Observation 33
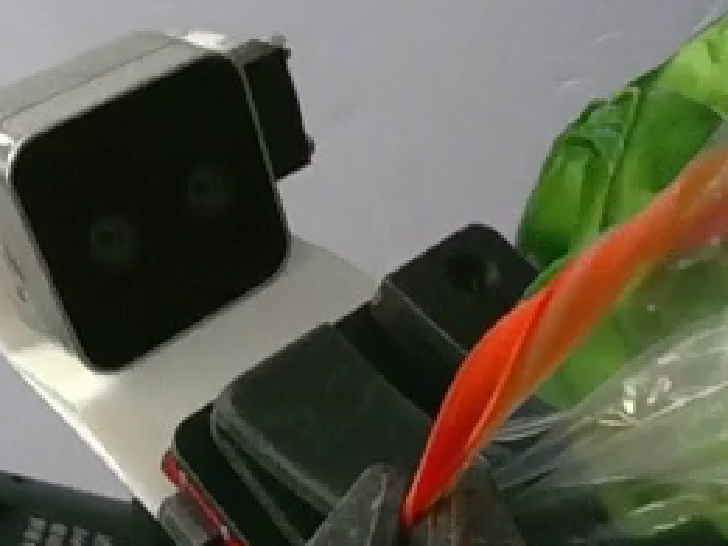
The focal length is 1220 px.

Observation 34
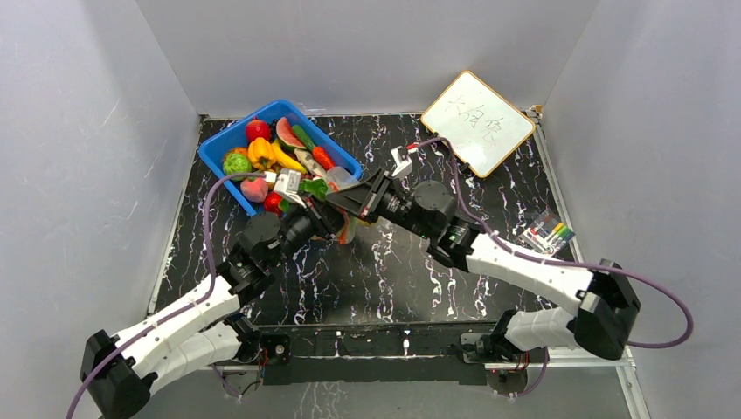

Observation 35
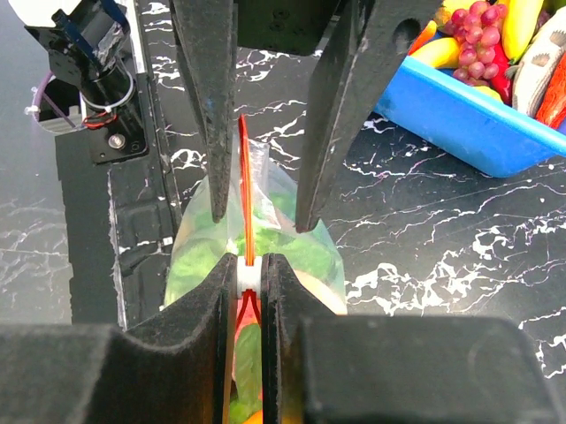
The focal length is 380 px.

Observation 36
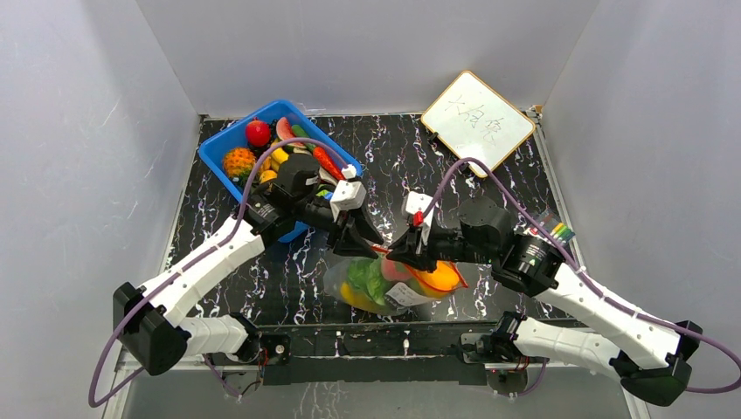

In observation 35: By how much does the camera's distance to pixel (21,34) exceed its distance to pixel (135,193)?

About 0.084m.

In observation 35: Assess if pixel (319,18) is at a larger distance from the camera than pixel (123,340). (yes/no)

Yes.

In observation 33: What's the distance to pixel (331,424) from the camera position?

Looks like 0.169m.

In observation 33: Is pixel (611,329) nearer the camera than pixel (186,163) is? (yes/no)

Yes.

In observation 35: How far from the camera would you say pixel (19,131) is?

Somewhere near 0.476m.

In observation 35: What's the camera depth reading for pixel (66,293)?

It's 0.404m away.

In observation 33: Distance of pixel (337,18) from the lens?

Around 0.638m.

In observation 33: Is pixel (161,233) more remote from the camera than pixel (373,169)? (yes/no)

No.

